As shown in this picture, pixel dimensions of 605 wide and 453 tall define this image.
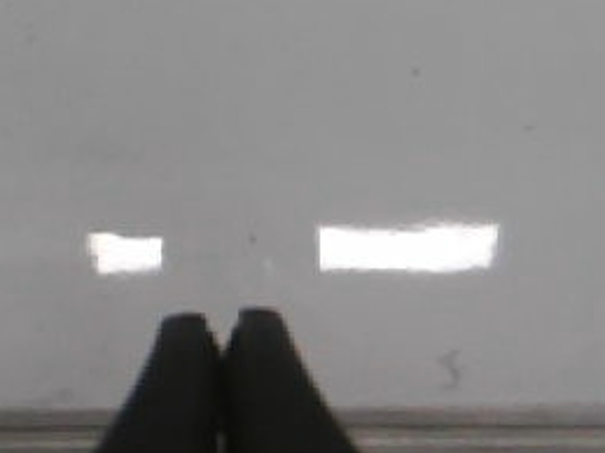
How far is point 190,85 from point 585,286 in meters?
0.063

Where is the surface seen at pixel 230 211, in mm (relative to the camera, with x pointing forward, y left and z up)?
(165, 10, 2)

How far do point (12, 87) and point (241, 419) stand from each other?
8.6 centimetres

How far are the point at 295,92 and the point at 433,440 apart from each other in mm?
52

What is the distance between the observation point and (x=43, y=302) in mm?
164

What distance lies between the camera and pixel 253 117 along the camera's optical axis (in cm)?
16.5

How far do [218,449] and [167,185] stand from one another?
0.259 ft

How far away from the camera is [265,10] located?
16.4 cm

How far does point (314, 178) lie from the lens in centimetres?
16.6

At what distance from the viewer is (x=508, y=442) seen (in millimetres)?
165

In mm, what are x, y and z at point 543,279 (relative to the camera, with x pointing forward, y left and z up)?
(169, -34, -7)

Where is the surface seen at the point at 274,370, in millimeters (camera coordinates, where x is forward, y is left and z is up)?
(101, 2, -12)

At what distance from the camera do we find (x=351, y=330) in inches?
6.57

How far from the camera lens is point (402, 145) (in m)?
0.166

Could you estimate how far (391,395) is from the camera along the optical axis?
6.59 inches

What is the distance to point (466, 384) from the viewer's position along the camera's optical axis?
16.9 centimetres

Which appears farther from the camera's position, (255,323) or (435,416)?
(435,416)

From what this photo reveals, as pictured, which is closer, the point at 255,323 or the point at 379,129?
the point at 255,323

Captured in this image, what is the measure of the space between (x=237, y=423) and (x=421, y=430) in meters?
0.076

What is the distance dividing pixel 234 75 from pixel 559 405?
0.065 m
